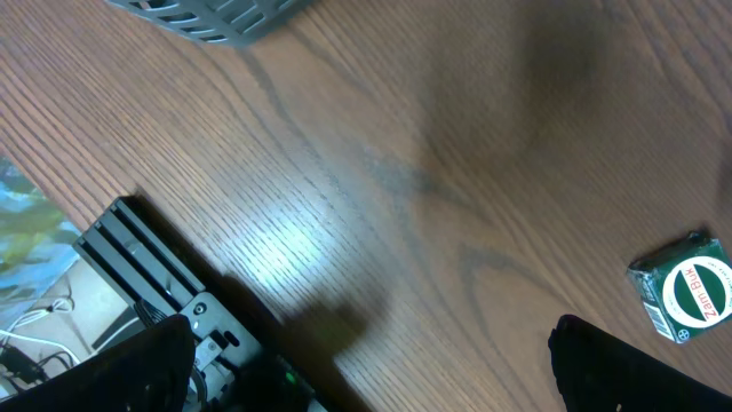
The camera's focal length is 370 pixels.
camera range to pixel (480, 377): 32.4 cm
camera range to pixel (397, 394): 32.9 cm
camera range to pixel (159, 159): 32.5 cm
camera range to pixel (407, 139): 31.3 cm
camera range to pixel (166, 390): 8.5 cm
